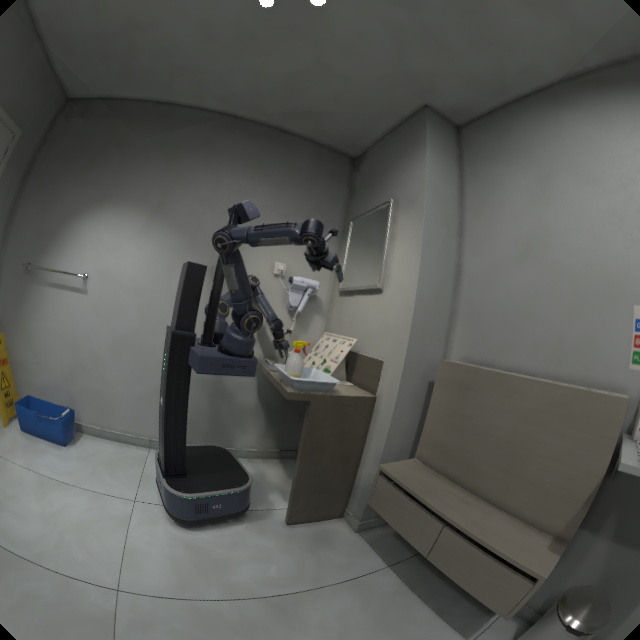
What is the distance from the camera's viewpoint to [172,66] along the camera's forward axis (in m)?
0.984

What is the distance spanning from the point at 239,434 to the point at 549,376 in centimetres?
190.8

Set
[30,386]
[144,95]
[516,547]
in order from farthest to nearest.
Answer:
[144,95] > [30,386] > [516,547]

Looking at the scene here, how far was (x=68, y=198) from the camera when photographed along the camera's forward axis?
44.90 inches

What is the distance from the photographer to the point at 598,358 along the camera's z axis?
1.864 ft

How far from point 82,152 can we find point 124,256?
1002mm

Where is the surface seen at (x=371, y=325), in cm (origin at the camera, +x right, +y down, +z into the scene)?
(28.6, 3.1, 145.6)

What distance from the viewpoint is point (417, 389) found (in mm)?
1215

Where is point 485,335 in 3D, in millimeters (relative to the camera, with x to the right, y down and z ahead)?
(779, 73, 1084)

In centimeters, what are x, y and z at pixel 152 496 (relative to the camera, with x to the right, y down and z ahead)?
(-92.2, 97.2, 103.0)

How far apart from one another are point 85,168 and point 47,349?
4.348 feet

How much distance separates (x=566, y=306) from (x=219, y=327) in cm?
158.6

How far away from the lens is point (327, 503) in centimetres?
121.9

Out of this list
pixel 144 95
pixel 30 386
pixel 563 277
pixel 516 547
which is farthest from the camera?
pixel 144 95

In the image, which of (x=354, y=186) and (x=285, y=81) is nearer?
(x=285, y=81)

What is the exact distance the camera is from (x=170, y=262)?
1526mm

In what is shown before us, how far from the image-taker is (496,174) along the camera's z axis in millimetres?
1065

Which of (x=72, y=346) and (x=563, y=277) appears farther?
(x=72, y=346)

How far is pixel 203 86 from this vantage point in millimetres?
1233

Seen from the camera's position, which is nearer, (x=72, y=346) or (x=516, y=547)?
(x=516, y=547)

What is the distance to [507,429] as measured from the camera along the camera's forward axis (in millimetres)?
738

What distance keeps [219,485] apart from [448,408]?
1.121 metres

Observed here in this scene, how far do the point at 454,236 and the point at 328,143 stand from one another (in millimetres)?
1351
